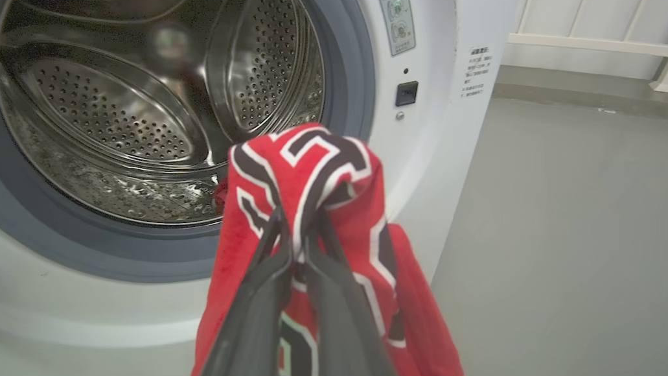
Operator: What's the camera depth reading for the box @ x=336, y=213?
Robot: not in this picture
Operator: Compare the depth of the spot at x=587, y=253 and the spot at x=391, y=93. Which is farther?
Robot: the spot at x=587, y=253
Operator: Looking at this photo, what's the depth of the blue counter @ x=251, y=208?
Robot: not in this picture
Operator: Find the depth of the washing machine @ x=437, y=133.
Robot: ~352 millimetres
